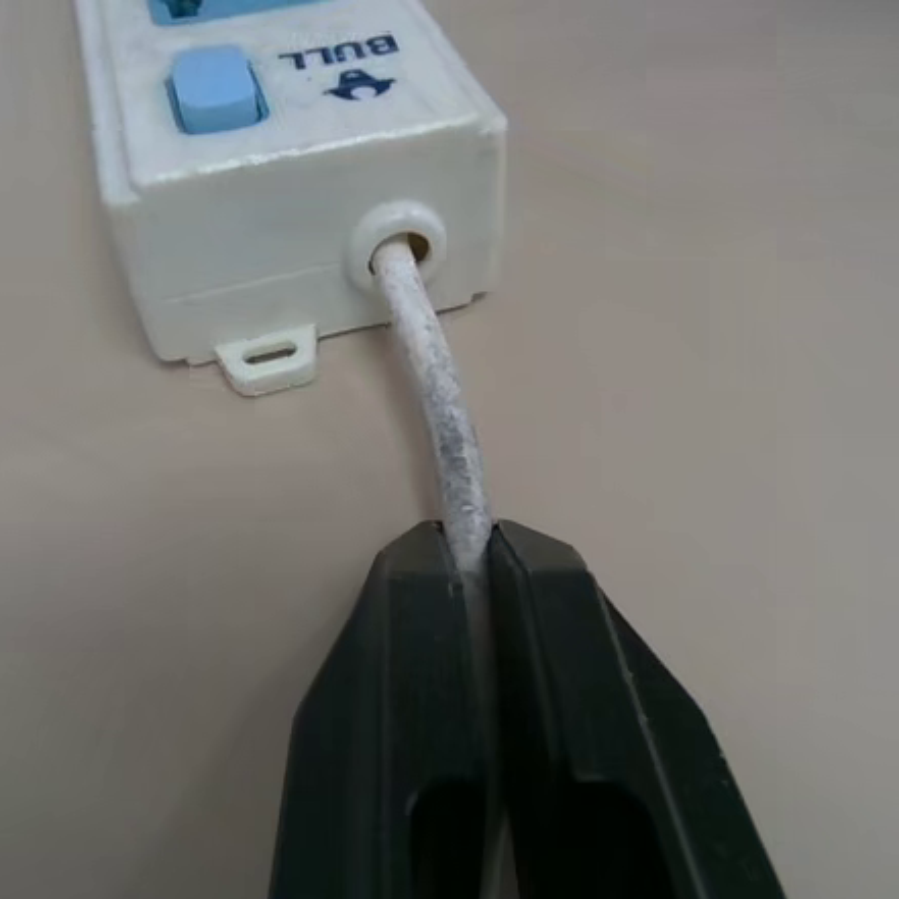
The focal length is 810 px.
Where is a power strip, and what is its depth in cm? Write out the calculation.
Location: (294, 192)
Opposite edges: (100, 187), (507, 136)
Size in the image = √((507 - 100)² + (187 - 136)²) = 410 px
Physical size ≈ 5.7 cm
Distance from the camera = focal length × physical size / size in the image = 810 × 5.7 / 410 = 11.3 cm
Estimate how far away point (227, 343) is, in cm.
12.5
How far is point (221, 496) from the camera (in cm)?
11.4
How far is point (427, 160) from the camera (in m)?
0.110
